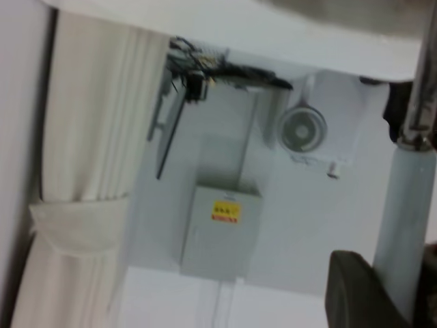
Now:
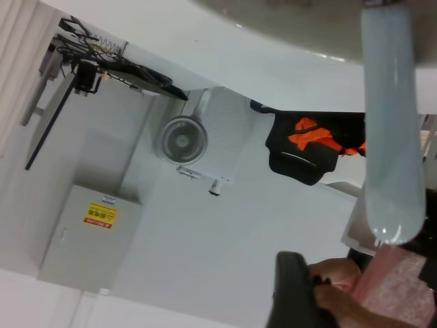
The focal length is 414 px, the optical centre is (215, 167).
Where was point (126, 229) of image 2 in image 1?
[251, 222]
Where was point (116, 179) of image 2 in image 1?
[234, 176]
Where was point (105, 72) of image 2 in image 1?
[211, 79]
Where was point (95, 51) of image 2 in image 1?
[201, 62]
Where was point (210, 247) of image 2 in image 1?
[338, 232]
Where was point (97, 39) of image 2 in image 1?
[202, 51]
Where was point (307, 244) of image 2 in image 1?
out of view
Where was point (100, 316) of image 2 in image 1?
[239, 306]
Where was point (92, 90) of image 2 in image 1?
[201, 98]
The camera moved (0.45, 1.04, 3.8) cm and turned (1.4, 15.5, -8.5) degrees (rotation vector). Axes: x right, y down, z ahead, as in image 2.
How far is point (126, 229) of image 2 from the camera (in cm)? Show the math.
Match in image 1: (251, 222)
Lens distortion: small
Without the rotation = (251, 222) rotated by (-1.4, -15.5, 8.5) degrees = (129, 230)
Shift in x = 129 − 126 = 3 px, too small to triangulate
Depth ≈ 247.2 cm
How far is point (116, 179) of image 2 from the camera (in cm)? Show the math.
Match in image 1: (234, 176)
Lens distortion: small
Without the rotation = (234, 176) rotated by (-1.4, -15.5, 8.5) degrees = (118, 181)
Shift in x = 118 − 116 = 2 px, too small to triangulate
Depth ≈ 245.4 cm
